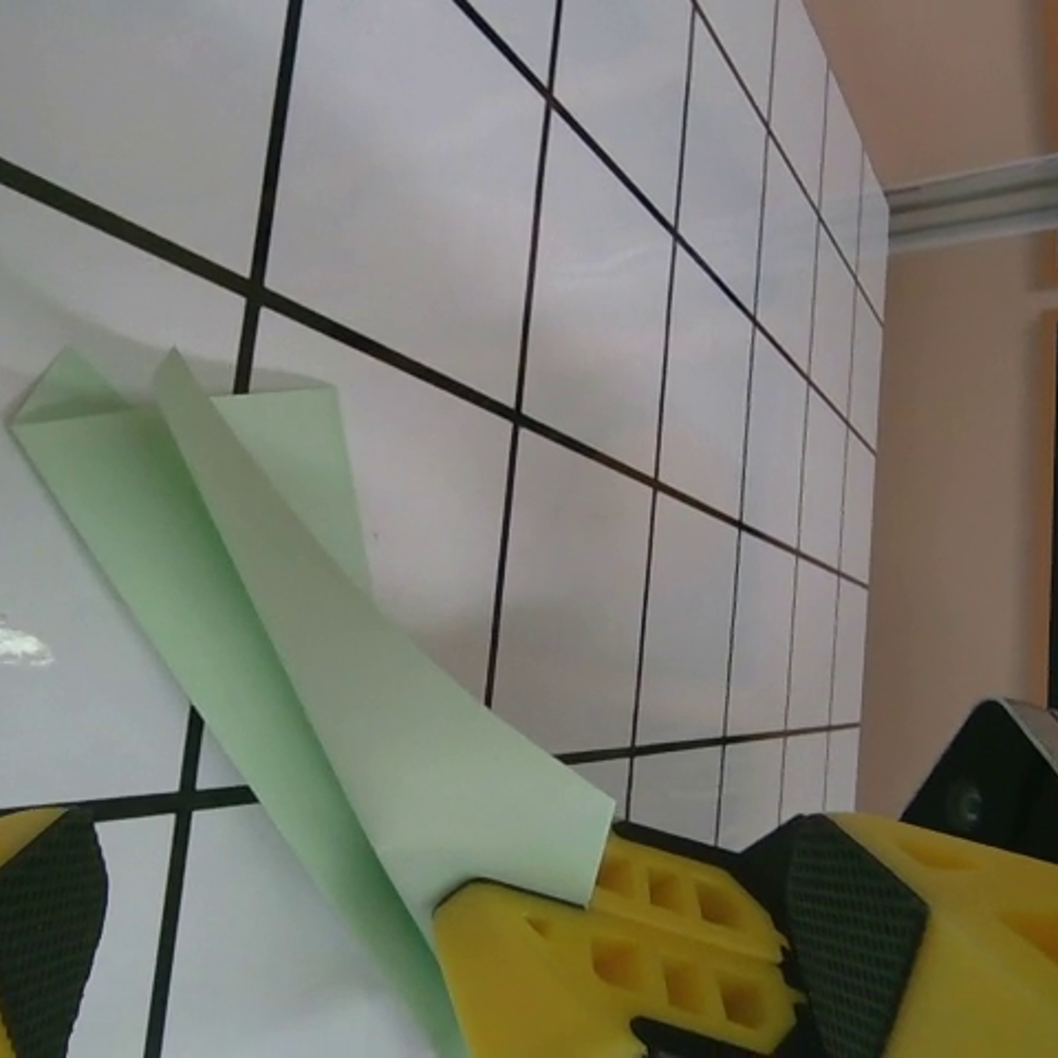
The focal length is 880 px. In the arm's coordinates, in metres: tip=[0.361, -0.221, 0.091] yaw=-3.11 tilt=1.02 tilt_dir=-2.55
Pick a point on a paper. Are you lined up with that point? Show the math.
Paper: pixel (157, 494)
Spot straight below the gripper: (43, 745)
Error right in the image ~ 0.021 m
Error up in the image ~ 0.041 m
Image right, in the arm's axes = (cos(yaw), sin(yaw)) = (cos(-3.11), sin(-3.11)) = (-1.000, -0.032)
Image up, in the arm's axes = (-sin(yaw), cos(yaw)) = (0.032, -1.000)
Move = error right * image right + error up * image up = 0.021 * (-1.000, -0.032) + 0.041 * (0.032, -1.000) = (-0.020, -0.042) m
Target = tip + move = (0.361, -0.221) + (-0.020, -0.042) = (0.341, -0.263) m
Length of the move = sqrt((-0.020)**2 + (-0.042)**2) = 0.047 m
Lined up (within 0.02 m)? 0.047 >= 0.02, so no
